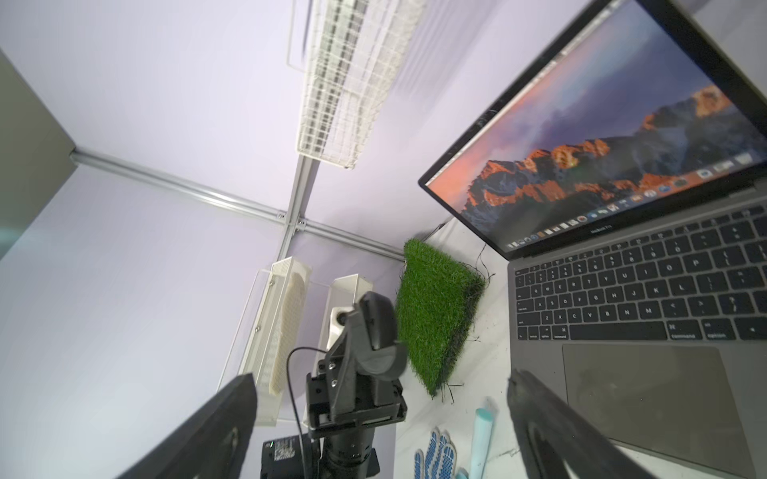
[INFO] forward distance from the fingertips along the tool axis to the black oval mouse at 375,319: 9.4 cm
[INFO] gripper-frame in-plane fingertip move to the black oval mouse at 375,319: 0.4 cm to the left, 5.9 cm down
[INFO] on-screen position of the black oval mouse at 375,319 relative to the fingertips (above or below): above
